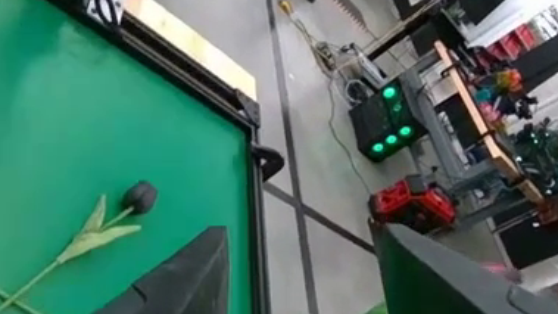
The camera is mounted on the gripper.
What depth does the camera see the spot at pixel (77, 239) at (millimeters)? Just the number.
471
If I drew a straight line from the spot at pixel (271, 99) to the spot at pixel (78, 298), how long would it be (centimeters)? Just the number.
275.2
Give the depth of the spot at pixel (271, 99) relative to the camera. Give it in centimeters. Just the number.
314.6
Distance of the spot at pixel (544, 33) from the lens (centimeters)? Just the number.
441.0
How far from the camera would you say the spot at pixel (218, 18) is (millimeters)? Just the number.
3198
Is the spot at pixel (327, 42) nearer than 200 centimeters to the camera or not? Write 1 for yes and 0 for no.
0
